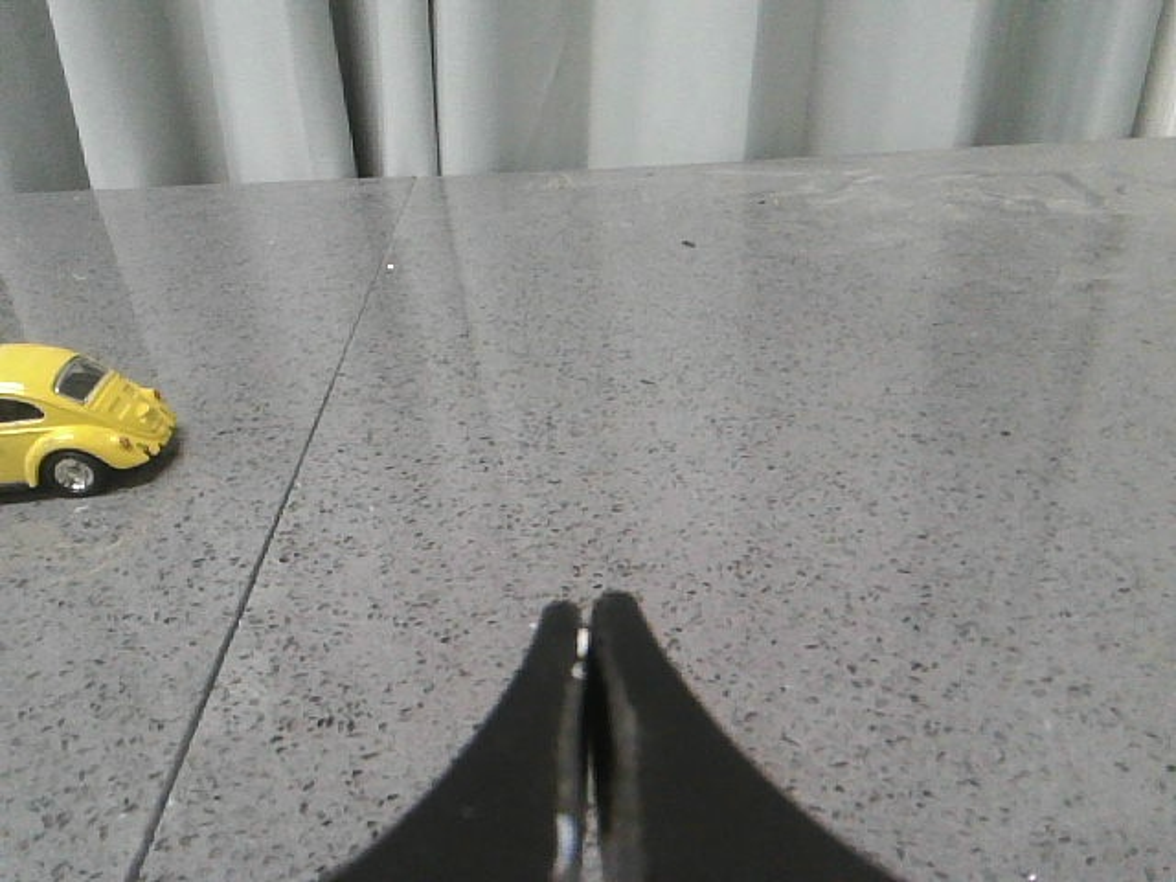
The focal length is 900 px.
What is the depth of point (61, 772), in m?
0.195
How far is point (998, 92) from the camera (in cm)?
67.8
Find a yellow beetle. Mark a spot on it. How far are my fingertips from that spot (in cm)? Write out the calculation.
Where the fingertips would meet: pixel (605, 668), depth: about 11.7 cm
Yellow beetle: pixel (76, 421), depth: about 28.7 cm
Forward = object depth - fingertip depth = 28.7 - 11.7 = 17.0 cm
Right of the fingertips: about -16.2 cm
Down from the fingertips: about -3.1 cm
Straight-line distance = sqrt(forward^2 + right^2 + down^2) = sqrt(17.0^2 + (-16.2)^2 + (-3.1)^2) = 23.7 cm
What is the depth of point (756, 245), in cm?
50.1
